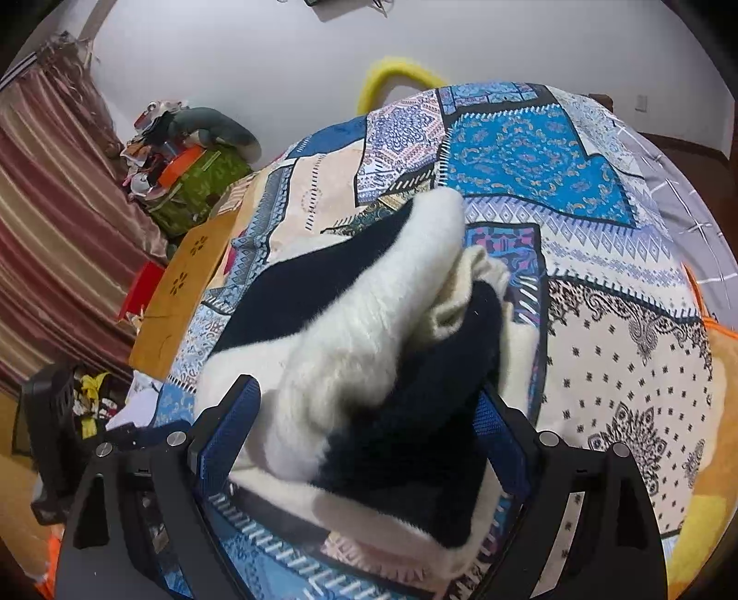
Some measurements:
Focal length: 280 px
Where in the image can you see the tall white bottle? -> I can't answer that: there isn't a tall white bottle in the photo.
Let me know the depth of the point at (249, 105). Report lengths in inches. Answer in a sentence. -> Its depth is about 45.8 inches.
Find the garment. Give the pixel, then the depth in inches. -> (369, 351), 4.1 inches
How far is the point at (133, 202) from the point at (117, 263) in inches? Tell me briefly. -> Somewhere around 16.8 inches.
